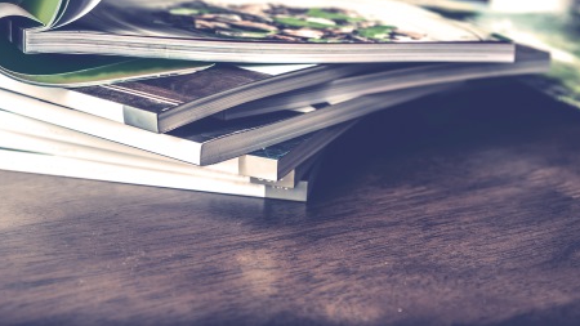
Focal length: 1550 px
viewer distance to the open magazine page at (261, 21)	74.3 centimeters.
